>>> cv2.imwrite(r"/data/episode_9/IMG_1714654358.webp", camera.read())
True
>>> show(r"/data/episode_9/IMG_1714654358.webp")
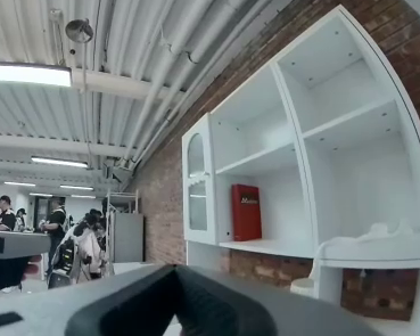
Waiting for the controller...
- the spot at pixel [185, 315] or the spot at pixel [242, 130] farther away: the spot at pixel [242, 130]
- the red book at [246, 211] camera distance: 0.77 m
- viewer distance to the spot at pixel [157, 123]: 1.98 m
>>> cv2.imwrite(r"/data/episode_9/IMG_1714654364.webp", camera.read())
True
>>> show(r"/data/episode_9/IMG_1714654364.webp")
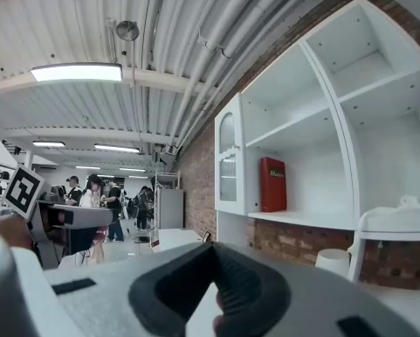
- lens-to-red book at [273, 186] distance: 0.57 m
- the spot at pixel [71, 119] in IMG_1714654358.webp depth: 2.16 m
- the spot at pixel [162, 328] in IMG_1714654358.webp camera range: 0.07 m
